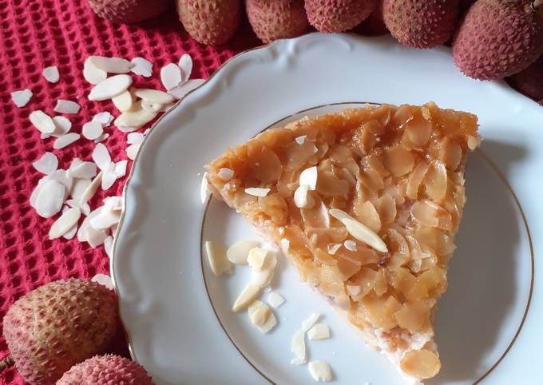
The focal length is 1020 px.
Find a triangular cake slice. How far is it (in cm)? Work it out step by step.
Pixel: (362, 213)
Edge pixels: (293, 122), (439, 369)
Size in the image = √((439 - 293)² + (369 - 122)²) = 287 px
Real size ≈ 11.0 cm
Distance from the camera = focal length · real size / size in the image = 1020 · 11.0 / 287 = 39.1 cm
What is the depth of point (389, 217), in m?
0.390
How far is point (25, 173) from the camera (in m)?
0.415
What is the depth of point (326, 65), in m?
0.424
